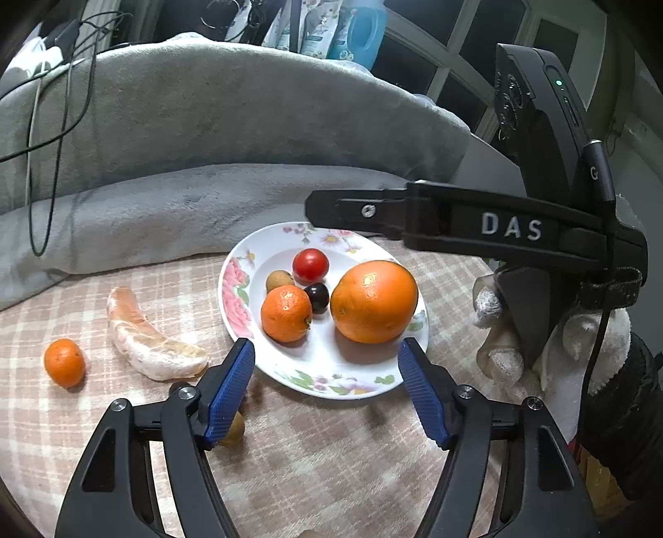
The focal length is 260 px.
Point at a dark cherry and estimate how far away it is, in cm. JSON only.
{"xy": [318, 294], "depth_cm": 20.9}
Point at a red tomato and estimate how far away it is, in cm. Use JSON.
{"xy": [309, 264], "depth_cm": 22.2}
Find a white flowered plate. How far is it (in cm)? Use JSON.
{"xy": [325, 365], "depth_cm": 17.9}
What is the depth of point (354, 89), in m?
0.222
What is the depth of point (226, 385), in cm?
8.1
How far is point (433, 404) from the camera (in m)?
0.069
